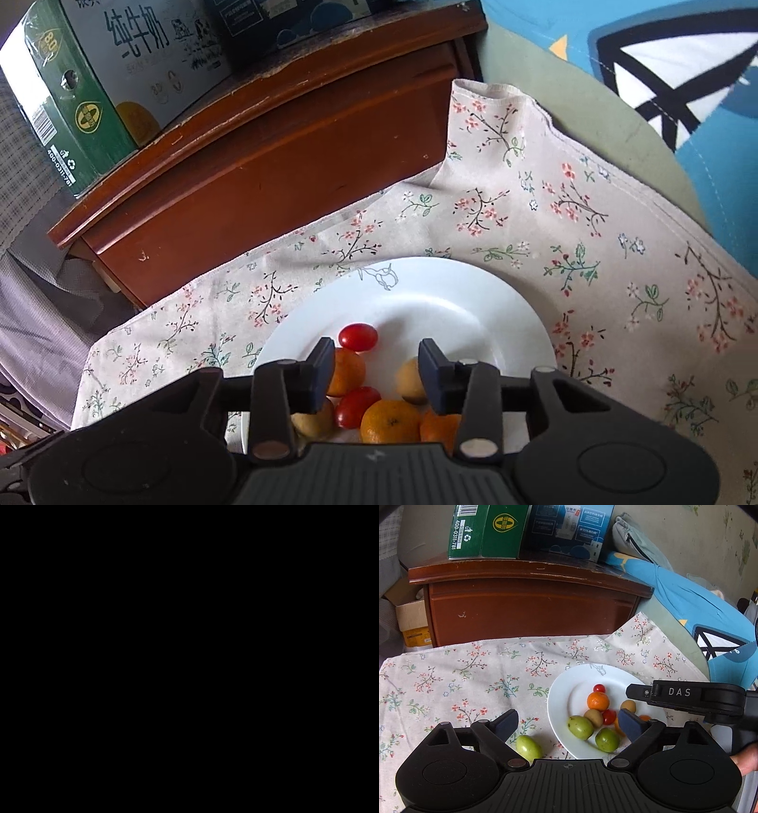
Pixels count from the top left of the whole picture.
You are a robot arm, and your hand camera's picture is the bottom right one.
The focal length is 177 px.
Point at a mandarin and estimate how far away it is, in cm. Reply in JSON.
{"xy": [598, 701], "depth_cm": 24.7}
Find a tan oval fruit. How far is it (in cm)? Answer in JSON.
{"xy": [593, 717], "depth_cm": 22.5}
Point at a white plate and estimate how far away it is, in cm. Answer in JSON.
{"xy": [561, 694], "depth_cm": 26.3}
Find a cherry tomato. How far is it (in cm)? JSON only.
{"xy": [599, 688], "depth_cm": 28.2}
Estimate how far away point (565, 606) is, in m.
0.329
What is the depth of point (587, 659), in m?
0.361
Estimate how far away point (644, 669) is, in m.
0.378
